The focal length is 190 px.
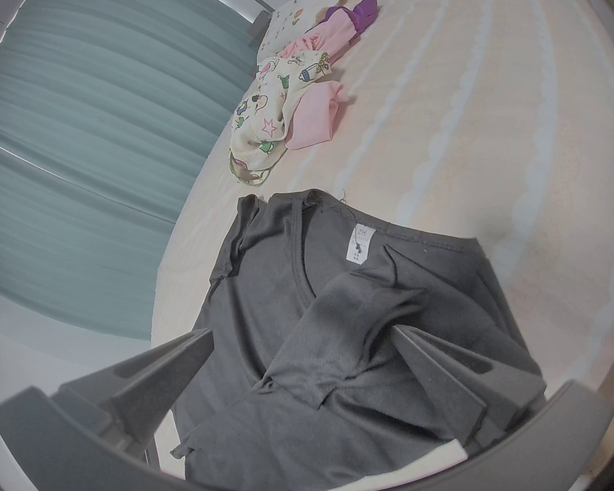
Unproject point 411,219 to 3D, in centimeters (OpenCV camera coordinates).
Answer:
(7.7, -1.8, 13.4)

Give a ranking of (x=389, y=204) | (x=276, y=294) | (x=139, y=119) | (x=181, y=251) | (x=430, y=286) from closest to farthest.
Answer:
(x=430, y=286) → (x=389, y=204) → (x=276, y=294) → (x=181, y=251) → (x=139, y=119)

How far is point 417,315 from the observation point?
0.102m

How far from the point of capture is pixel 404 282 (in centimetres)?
12.2

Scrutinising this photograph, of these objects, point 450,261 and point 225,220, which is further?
point 225,220

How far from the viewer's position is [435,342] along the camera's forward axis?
2.74 inches

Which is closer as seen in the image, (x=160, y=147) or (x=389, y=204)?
(x=389, y=204)

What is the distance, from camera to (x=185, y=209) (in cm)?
96.0

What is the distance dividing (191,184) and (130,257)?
2.906 feet

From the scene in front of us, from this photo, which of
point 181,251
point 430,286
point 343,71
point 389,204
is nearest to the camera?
point 430,286

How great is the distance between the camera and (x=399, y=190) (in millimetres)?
146

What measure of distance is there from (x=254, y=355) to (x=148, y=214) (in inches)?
65.52

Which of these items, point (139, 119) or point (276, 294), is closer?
point (276, 294)

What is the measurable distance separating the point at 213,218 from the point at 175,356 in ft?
1.522

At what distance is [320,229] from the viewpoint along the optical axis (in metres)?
0.193

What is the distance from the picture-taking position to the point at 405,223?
0.448ft

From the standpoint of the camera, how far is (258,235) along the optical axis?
240 mm

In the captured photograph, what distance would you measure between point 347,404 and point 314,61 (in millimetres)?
389

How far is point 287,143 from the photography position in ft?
0.904

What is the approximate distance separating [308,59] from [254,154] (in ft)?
0.582

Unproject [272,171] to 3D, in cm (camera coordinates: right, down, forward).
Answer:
(-5.6, -12.2, 30.6)

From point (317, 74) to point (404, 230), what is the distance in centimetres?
26.5

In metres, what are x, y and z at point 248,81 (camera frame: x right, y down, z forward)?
(-0.446, -1.287, 1.187)
